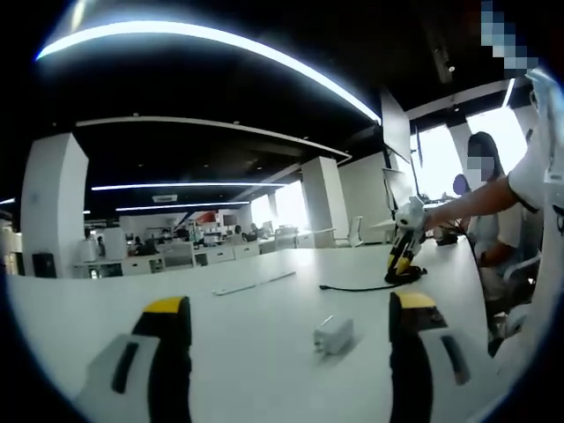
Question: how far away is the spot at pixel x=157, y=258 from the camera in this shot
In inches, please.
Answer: 73.1

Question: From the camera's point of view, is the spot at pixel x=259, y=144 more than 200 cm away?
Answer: Yep.

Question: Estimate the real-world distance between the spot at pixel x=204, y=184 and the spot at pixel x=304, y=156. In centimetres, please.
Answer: 315.7

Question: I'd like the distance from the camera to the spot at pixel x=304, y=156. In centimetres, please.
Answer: 486.5

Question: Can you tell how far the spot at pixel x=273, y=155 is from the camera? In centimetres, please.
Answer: 469.6

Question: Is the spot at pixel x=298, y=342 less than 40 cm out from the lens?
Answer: Yep.

